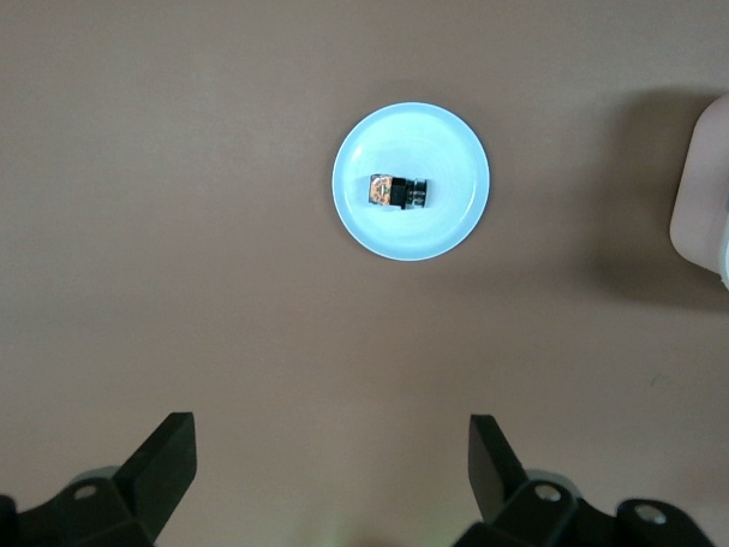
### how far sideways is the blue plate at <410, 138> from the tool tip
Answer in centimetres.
6.7 cm right

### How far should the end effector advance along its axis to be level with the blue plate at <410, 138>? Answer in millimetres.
About 406 mm

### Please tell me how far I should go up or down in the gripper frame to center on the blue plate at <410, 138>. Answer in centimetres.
17.6 cm up

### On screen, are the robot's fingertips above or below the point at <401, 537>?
Above

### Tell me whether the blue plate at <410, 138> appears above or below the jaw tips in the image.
Above

